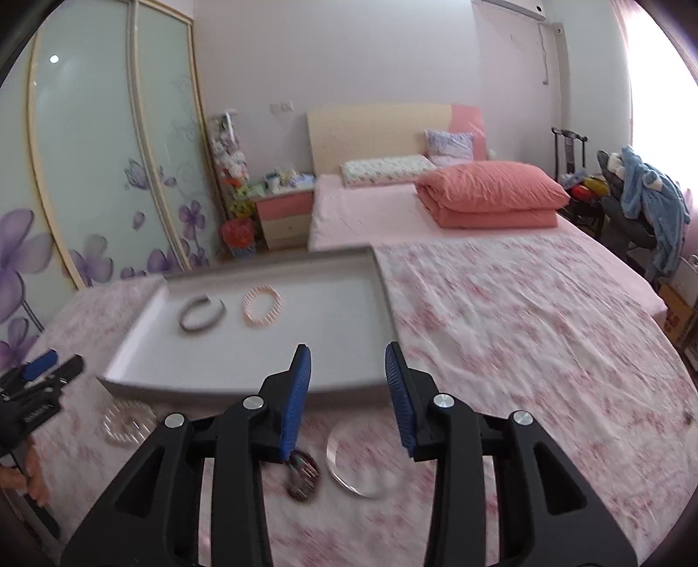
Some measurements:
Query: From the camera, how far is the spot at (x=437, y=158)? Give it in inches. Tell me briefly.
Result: The spot at (x=437, y=158) sits 72 inches from the camera.
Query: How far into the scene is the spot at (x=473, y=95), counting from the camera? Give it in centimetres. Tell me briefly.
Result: The distance from the camera to the spot at (x=473, y=95) is 173 centimetres.
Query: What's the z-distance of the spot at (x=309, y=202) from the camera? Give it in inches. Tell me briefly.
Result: Relative to the camera, the spot at (x=309, y=202) sits at a depth of 74 inches.
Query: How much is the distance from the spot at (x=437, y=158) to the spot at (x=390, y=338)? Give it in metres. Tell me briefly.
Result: The 3D distance between the spot at (x=437, y=158) and the spot at (x=390, y=338) comes to 1.98 metres.
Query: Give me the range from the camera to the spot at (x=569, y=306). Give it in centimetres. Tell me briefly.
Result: The spot at (x=569, y=306) sits 25 centimetres from the camera.
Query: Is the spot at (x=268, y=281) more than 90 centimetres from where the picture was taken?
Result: no
